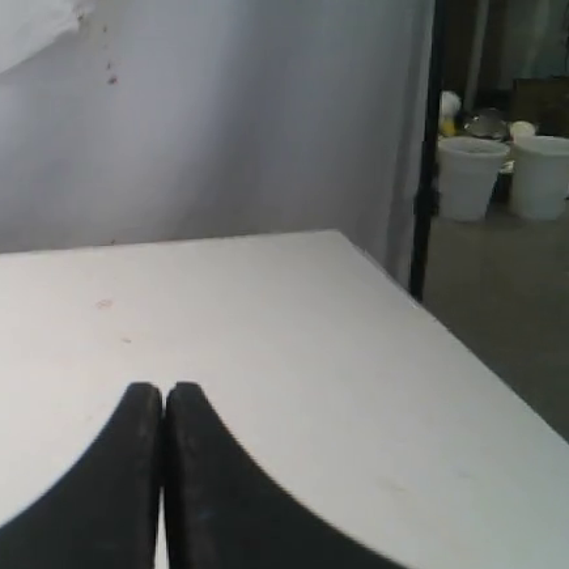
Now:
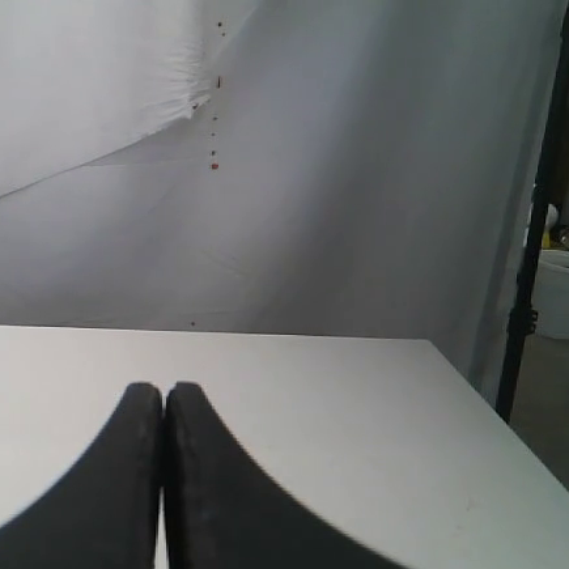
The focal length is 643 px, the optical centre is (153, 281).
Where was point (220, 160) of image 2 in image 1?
[118, 73]
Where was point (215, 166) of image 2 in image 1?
[113, 80]
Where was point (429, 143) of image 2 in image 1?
[330, 42]
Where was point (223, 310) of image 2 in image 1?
[140, 230]
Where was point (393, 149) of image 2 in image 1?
[295, 51]
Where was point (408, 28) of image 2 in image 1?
out of view
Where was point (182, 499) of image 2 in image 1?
on the gripper
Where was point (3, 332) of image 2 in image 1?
out of view
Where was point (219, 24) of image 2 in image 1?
out of view
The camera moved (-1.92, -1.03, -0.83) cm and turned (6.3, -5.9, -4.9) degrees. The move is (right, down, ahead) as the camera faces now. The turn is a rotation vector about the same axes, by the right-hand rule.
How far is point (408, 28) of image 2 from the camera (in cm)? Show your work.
Match in image 1: out of view, so can't triangulate
Depth by eye: about 67.3 cm
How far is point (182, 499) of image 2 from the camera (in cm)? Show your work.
Match in image 1: it moves with the camera, so can't triangulate
Depth by eye: about 8.0 cm
